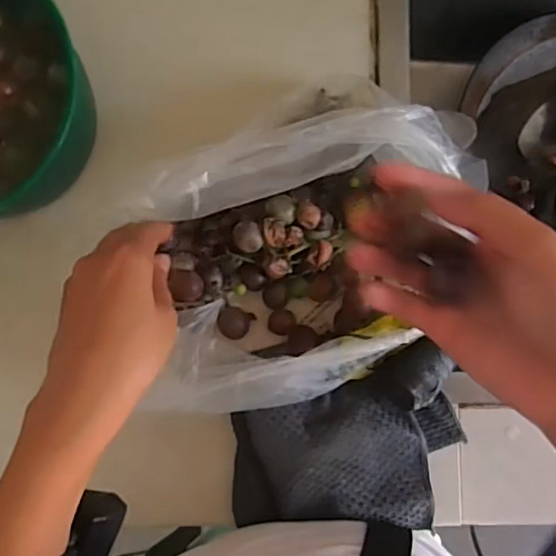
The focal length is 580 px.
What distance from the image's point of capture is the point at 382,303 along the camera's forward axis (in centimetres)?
26.3

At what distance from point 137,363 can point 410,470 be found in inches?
9.03

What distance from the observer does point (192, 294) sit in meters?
0.424

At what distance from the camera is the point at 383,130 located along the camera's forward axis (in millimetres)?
364

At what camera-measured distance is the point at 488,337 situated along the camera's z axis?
0.252 meters

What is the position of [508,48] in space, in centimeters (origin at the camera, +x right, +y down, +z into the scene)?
(23.2, -22.7, 57.7)

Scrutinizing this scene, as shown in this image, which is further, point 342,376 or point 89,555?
point 342,376

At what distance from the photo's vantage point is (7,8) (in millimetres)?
421

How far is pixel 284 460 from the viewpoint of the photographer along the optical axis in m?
0.403

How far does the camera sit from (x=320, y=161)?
0.379m

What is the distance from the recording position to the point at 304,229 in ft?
1.360

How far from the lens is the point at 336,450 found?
40.6cm

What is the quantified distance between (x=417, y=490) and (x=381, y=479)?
0.091 ft

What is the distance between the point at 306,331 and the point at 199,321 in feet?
0.260

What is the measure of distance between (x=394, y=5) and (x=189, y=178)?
0.223 metres

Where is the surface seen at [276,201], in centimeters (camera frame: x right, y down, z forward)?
(0.1, -5.3, 41.8)

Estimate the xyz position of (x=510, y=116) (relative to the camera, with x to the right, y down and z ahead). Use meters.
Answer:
(0.251, -0.171, 0.618)

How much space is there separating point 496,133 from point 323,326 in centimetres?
32.9

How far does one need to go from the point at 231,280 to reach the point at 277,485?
0.156 metres

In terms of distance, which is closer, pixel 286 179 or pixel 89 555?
pixel 89 555
